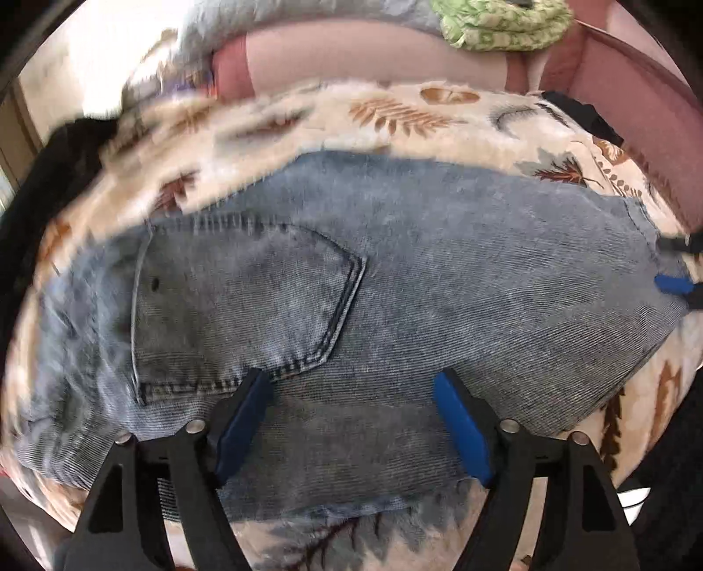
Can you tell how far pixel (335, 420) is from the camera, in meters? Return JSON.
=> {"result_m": 0.104}
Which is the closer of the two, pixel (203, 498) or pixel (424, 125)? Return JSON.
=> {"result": "pixel (203, 498)"}
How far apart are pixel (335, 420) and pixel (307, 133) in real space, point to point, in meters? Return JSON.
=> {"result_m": 0.302}
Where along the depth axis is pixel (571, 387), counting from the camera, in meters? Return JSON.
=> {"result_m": 0.096}
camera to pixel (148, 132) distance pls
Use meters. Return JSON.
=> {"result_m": 0.354}
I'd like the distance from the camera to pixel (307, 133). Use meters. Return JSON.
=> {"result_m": 0.271}
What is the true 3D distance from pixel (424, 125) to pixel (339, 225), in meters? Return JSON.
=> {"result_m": 0.225}
